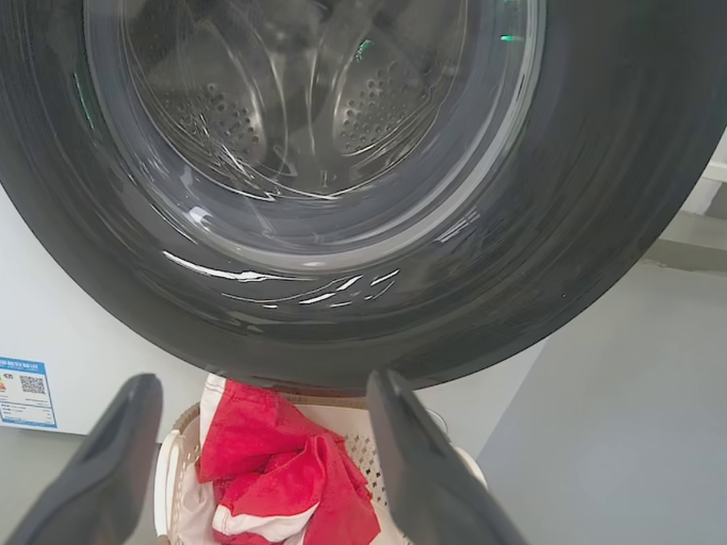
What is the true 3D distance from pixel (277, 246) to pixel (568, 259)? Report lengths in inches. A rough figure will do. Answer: Roughly 9 inches.
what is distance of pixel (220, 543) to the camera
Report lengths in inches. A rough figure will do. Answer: That's 18 inches.
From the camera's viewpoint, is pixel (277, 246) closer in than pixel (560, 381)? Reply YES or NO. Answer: YES.
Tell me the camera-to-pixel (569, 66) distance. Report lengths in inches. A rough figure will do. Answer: Looks like 14 inches.
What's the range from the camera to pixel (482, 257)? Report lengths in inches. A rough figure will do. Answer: The camera is 16 inches from pixel (482, 257).
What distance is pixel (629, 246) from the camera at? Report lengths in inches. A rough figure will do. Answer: 14 inches.
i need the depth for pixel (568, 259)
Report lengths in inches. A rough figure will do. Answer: The depth is 15 inches.
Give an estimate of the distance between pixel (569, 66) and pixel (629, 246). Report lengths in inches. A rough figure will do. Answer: Around 5 inches.
